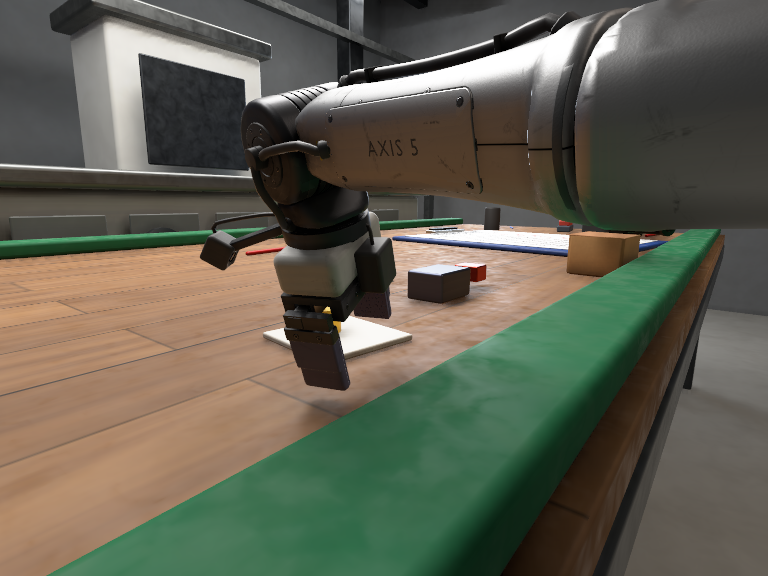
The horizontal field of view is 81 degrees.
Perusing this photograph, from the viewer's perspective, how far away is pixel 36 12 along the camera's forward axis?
3.263 m

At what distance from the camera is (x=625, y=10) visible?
0.492 ft

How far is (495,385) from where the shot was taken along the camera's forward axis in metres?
0.297

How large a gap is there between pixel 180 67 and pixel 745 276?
4905 mm

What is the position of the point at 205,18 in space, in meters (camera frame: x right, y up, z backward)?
(-1.696, 2.561, -4.248)

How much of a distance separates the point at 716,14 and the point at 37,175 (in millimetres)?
1773

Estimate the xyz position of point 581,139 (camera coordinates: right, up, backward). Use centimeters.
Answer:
(6.0, 4.5, -13.5)

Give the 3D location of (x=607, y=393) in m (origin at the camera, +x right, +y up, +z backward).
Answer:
(0.167, -0.079, -0.334)

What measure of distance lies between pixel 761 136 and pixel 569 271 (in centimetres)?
98.3

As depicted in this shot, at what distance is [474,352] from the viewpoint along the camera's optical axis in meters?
0.361

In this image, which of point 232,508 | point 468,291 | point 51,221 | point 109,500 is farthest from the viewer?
point 51,221

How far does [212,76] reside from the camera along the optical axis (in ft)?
8.628

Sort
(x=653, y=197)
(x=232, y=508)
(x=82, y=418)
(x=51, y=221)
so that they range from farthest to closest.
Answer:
(x=51, y=221), (x=82, y=418), (x=232, y=508), (x=653, y=197)

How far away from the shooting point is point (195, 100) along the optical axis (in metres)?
2.567

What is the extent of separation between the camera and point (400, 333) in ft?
1.768

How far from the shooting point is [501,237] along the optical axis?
71.76 inches

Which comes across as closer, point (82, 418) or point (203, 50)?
point (82, 418)

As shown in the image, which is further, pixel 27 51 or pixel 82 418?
pixel 27 51

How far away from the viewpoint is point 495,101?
168mm

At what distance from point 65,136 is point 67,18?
1.390m

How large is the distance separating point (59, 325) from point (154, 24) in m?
2.506

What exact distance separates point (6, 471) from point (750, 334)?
14.776 feet

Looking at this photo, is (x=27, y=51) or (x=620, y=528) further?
(x=27, y=51)
